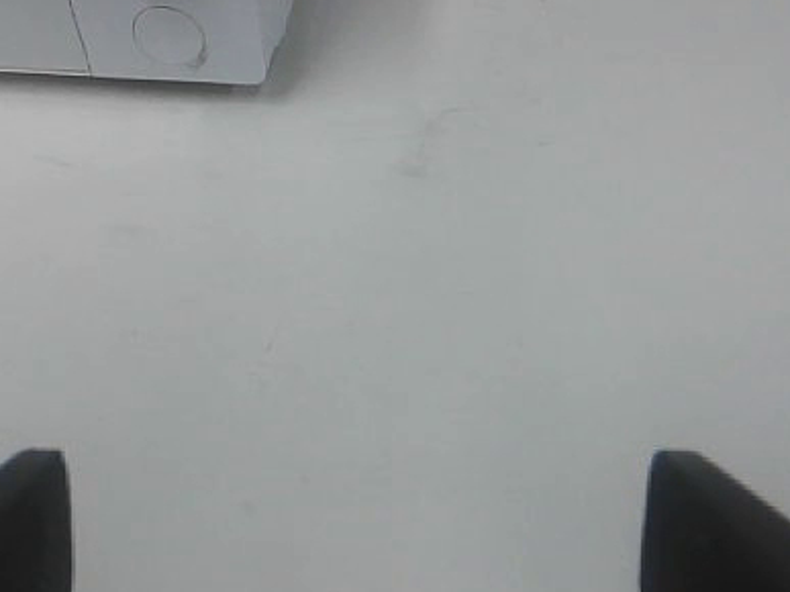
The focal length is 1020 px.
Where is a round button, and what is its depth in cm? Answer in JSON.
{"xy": [166, 33], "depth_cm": 50.8}
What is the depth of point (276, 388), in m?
0.418
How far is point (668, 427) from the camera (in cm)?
39.9
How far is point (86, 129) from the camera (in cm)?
53.3
